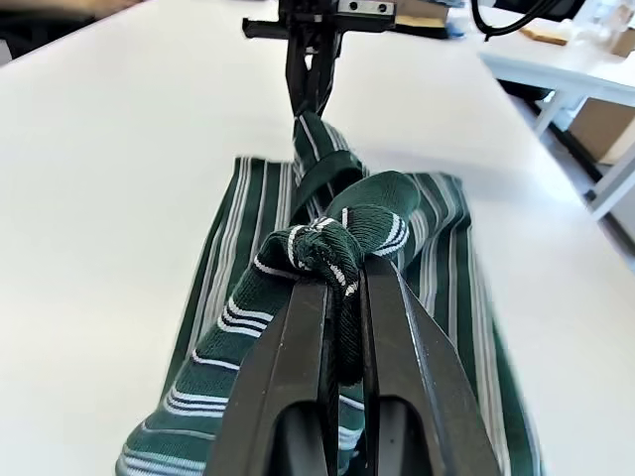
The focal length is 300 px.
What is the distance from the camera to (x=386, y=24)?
9.26 inches

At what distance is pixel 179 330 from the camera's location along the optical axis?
19.2 cm

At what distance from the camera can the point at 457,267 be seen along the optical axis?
0.787 feet

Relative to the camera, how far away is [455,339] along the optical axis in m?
0.20

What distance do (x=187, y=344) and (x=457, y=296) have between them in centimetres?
18.9

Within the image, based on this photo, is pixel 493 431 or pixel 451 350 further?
pixel 493 431

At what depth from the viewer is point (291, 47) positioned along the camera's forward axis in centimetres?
24.1

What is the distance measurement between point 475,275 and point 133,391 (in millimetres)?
245

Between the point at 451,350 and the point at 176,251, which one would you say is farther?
the point at 176,251

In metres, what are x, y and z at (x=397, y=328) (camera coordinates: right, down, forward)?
(0.015, 0.015, 0.062)

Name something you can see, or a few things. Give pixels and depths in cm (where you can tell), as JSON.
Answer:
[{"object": "box", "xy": [595, 108]}, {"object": "T-shirt", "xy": [328, 249], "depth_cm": 8.1}]

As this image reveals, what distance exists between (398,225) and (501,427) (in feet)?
0.49

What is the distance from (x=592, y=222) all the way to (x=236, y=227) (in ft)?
1.22

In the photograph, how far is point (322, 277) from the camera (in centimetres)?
7.9

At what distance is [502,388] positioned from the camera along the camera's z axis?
0.609 ft

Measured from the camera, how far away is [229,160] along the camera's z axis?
0.31 meters

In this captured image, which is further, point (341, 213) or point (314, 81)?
point (314, 81)

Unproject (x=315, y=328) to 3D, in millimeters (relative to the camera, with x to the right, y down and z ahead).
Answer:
(-3, 16, 63)
